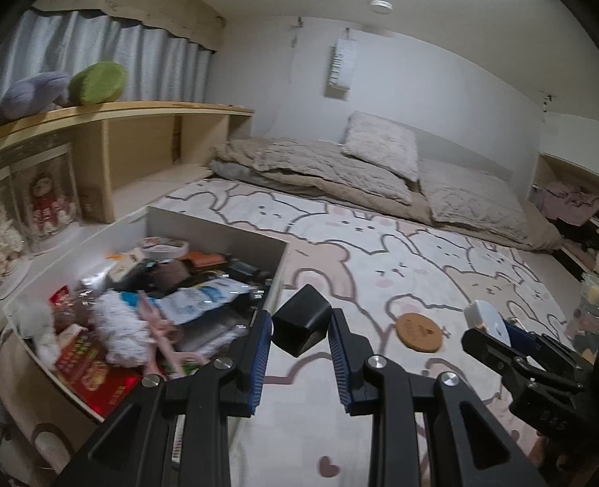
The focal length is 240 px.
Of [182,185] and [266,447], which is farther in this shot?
[182,185]

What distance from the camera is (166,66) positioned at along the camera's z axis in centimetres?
76.0

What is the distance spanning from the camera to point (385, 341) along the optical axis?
354mm

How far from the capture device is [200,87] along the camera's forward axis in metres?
1.100

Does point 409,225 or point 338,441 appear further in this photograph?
point 409,225

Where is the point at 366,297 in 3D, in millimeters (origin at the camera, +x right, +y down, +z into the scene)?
(133, 105, 457)

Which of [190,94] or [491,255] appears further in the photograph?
[190,94]

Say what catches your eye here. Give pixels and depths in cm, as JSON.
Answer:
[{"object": "stiff black cube", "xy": [302, 324], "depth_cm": 10.5}, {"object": "box", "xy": [217, 231], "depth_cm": 35.9}]

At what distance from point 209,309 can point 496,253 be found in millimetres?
1067

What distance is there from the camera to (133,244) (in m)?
0.335

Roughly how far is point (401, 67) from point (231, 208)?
1.194 meters

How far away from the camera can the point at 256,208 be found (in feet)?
2.425

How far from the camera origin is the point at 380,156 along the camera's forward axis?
1.009 meters

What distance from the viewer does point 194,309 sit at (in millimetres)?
204

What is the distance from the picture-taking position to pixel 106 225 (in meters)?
0.438

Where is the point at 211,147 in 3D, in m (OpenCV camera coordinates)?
(-0.375, -0.414, 0.938)

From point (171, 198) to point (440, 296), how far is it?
765mm

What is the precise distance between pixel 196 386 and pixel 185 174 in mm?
963
